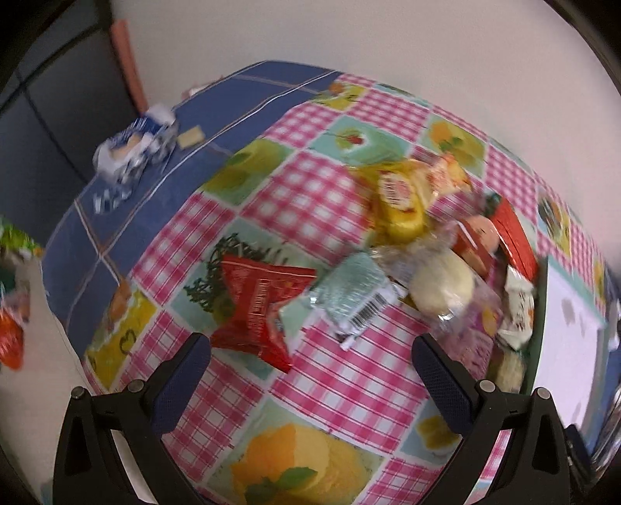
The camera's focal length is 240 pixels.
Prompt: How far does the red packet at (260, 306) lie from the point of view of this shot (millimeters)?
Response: 153mm

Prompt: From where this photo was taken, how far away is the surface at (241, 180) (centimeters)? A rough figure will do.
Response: 26cm

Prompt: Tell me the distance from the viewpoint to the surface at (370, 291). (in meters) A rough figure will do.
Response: 0.18m

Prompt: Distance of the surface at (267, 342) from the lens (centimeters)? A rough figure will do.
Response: 15cm

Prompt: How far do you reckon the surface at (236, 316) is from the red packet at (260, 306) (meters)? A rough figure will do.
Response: 0.02m

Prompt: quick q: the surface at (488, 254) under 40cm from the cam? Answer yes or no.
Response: Yes

